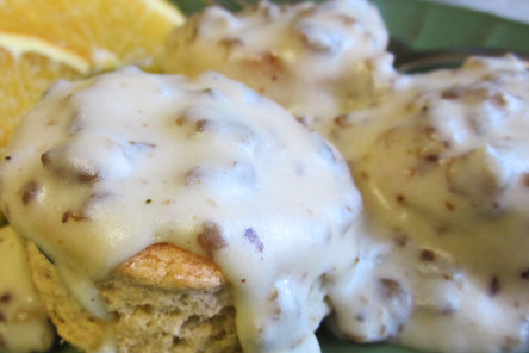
Between the orange slice at column 75, row 10 and the point at column 37, row 197, which is at greater depth?
the orange slice at column 75, row 10
Give me the depth of the gravy-covered biscuit at column 193, row 208. Give it in metres.
0.19 metres
Let me know the depth of the point at column 73, row 37. Give it in metres.
0.28 metres
If I'm looking through this camera, how far away is the point at column 182, row 351 in metres?
0.20 metres
What is the Euclidean distance between the gravy-covered biscuit at column 193, row 208 and the orange slice at column 75, row 10 in metres?
0.12 metres
The point at column 522, row 177 — depth in metres?
0.20 metres
